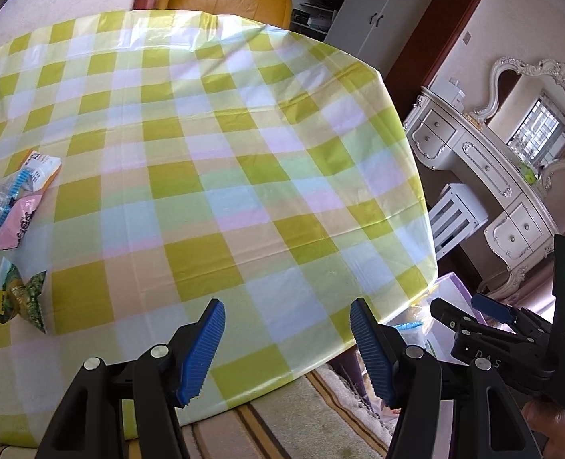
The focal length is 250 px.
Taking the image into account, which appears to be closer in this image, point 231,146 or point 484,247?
point 231,146

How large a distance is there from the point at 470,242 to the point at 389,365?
74.85 inches

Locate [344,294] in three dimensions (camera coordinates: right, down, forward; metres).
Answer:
(0.060, 0.063, 0.230)

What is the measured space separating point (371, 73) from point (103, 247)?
43.5 centimetres

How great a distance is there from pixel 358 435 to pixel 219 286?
159 mm

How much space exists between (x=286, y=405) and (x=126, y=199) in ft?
0.77

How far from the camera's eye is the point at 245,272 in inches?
8.27

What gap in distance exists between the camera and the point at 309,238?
26.1cm

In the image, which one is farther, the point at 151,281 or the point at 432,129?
the point at 432,129

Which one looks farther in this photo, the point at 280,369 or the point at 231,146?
the point at 231,146

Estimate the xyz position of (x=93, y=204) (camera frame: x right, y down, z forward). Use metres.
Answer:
(-0.188, -0.027, 0.193)

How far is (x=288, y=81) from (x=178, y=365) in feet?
1.52

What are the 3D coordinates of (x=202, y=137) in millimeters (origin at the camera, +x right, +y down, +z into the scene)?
(-110, -127, 311)

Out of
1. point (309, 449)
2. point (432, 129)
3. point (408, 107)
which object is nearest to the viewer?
point (309, 449)

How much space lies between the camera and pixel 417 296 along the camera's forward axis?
0.27 meters

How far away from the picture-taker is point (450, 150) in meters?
1.08

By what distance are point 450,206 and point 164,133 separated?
119.6 cm

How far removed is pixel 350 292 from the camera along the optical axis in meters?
0.23

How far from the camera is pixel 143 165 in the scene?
24.7 centimetres

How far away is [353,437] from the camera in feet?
0.39

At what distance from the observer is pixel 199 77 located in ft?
1.25

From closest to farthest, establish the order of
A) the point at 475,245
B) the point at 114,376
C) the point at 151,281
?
1. the point at 114,376
2. the point at 151,281
3. the point at 475,245

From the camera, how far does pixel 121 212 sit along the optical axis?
0.20 meters
